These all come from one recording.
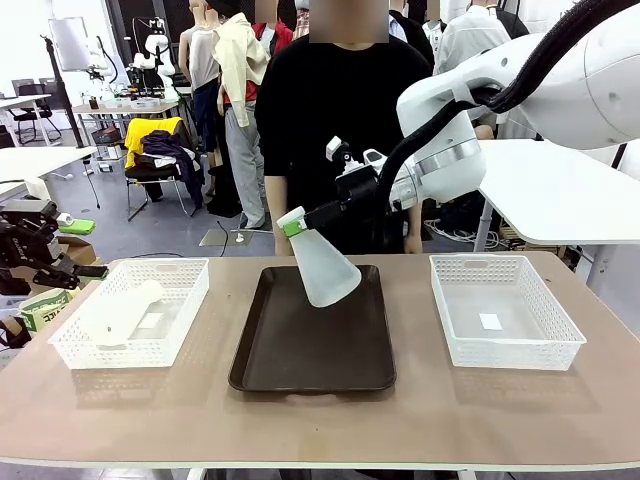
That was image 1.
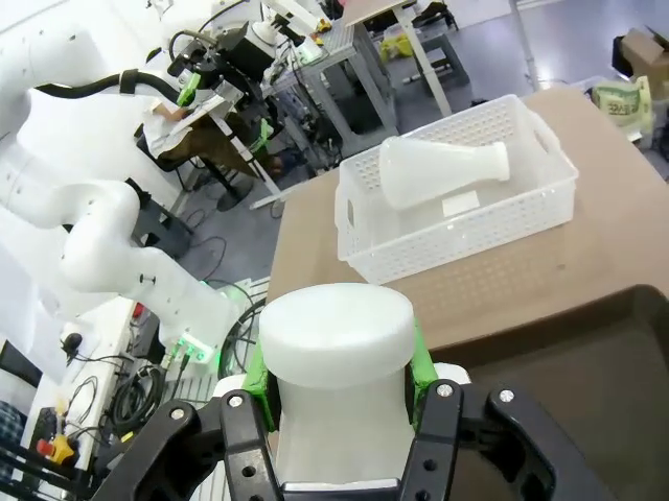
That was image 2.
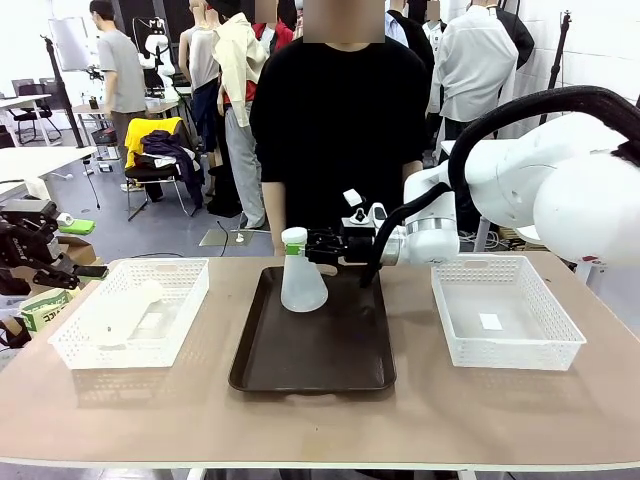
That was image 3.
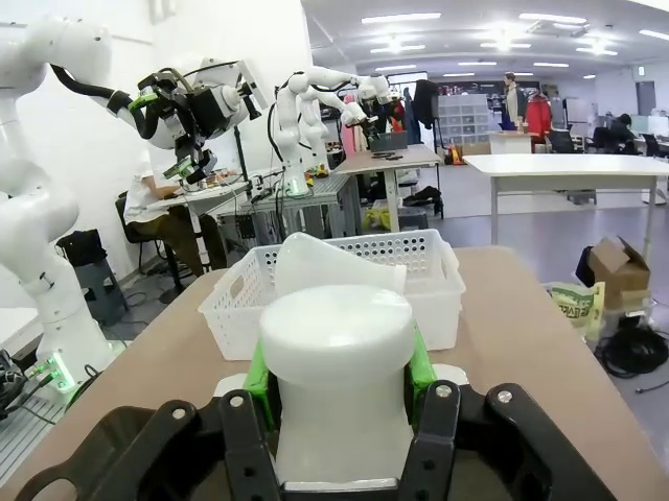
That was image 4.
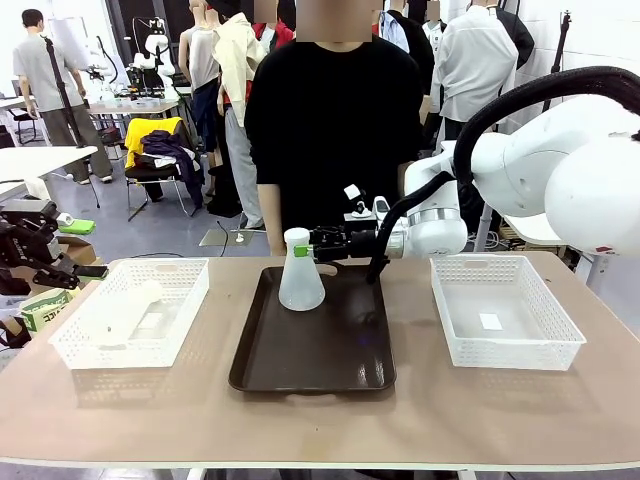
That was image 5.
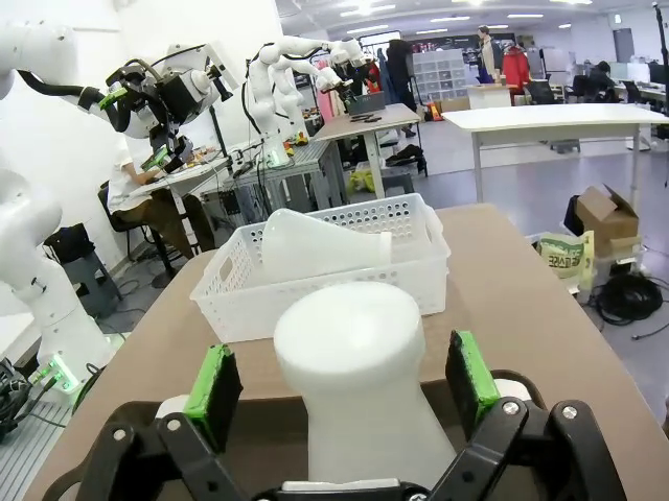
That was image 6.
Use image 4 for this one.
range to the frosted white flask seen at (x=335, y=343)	4.1 in.
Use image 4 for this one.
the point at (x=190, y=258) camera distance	96.7 in.
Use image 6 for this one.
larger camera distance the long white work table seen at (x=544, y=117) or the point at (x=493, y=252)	The long white work table seen at (x=544, y=117).
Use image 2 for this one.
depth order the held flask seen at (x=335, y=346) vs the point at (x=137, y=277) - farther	The point at (x=137, y=277).
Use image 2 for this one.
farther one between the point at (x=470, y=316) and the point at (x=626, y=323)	The point at (x=470, y=316).
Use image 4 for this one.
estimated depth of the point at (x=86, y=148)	111.1 in.
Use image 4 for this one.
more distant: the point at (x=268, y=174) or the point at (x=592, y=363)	The point at (x=268, y=174).
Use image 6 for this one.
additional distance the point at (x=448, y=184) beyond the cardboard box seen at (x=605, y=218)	78.2 in.
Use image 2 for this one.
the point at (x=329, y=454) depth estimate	4.6 in.
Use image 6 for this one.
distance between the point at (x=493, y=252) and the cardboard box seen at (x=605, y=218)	58.6 in.
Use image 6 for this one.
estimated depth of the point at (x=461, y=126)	57.2 in.
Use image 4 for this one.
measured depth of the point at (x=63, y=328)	22.9 in.
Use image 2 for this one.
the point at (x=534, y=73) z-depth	59.8 in.
